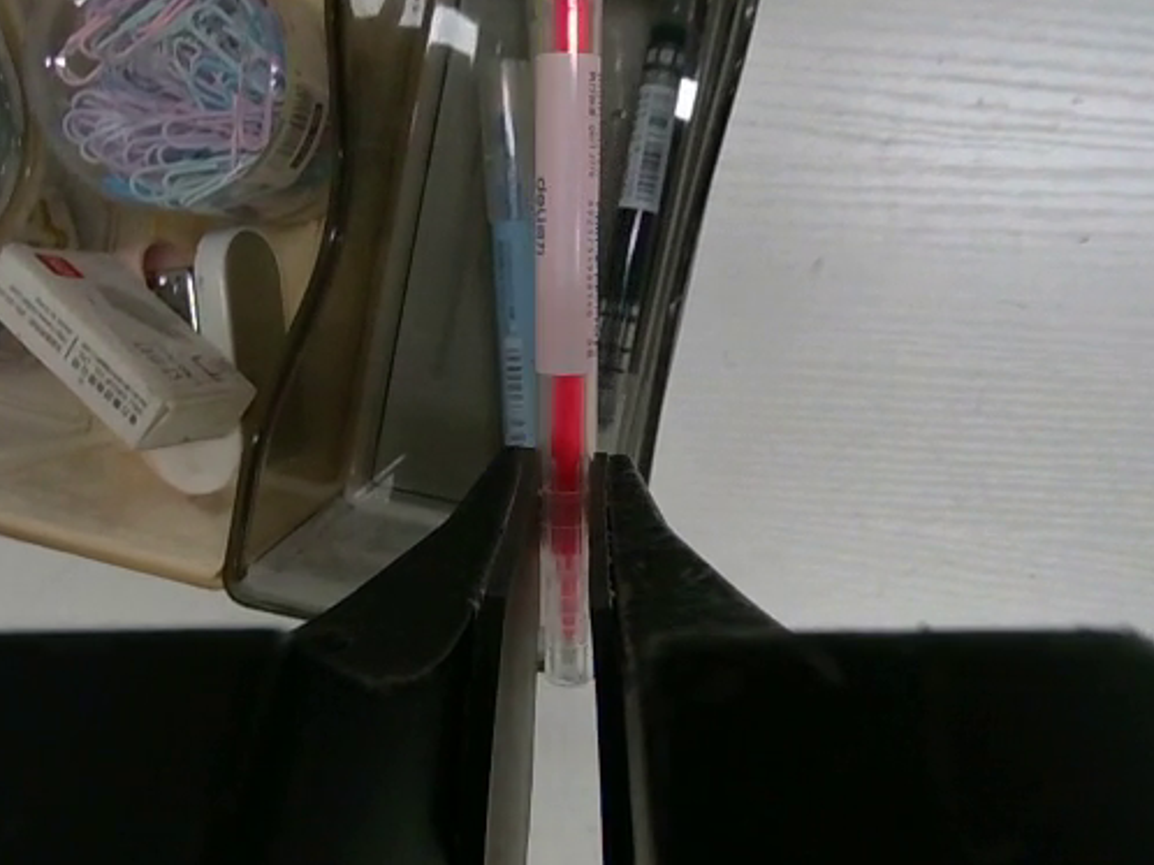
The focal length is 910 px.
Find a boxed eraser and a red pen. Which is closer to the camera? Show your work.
Boxed eraser: at (100, 349), depth: about 19.0 cm
Red pen: at (566, 82), depth: about 13.7 cm
Comparison: 13.7 < 19.0
Answer: red pen
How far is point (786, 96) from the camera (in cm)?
22.5
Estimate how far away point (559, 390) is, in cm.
14.3
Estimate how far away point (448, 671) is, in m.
0.062
